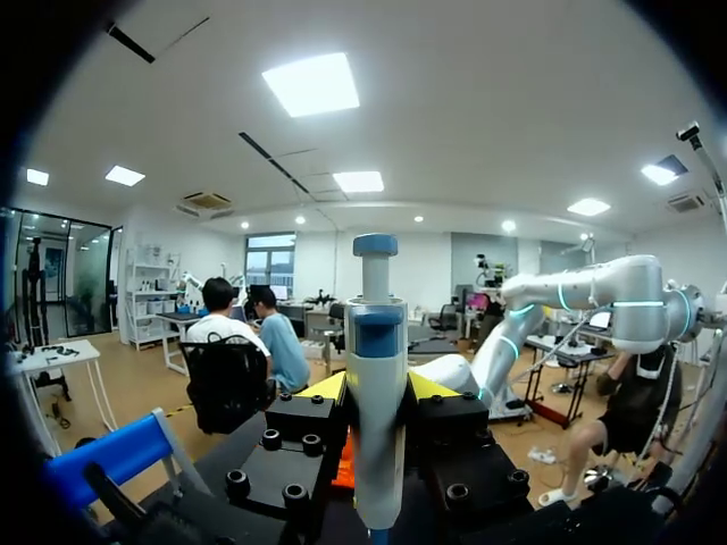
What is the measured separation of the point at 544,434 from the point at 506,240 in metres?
4.706

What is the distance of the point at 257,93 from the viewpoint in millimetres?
1237

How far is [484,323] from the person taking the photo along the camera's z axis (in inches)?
170.86

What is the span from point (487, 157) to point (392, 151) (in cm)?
105.6

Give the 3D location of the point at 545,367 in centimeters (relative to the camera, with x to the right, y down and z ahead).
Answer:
(286.5, 140.3, 313.5)

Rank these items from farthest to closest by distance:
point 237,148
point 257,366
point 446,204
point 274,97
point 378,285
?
point 446,204
point 237,148
point 274,97
point 257,366
point 378,285

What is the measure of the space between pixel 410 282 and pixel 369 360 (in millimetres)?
5171

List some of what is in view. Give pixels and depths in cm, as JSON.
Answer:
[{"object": "pipette", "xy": [375, 421], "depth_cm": 7.6}]

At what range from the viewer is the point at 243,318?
82.74 inches

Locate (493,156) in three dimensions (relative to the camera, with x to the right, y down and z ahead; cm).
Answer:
(128.4, -138.8, 212.3)

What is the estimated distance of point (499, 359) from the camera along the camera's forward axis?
515 mm

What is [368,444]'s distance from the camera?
0.249 ft

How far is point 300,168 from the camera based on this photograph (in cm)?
261.5

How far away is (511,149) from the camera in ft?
6.265

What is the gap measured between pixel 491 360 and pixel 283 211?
4234 millimetres

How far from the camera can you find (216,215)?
12.705 ft

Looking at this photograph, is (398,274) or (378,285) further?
(398,274)

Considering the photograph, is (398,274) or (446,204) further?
(398,274)
